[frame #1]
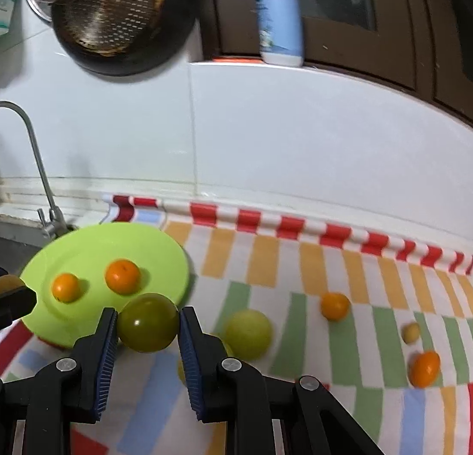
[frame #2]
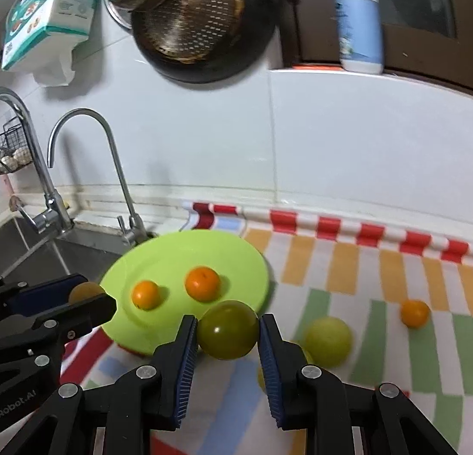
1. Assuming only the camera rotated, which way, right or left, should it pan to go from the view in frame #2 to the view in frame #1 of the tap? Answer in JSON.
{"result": "right"}
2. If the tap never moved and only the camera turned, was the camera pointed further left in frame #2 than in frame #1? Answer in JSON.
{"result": "yes"}
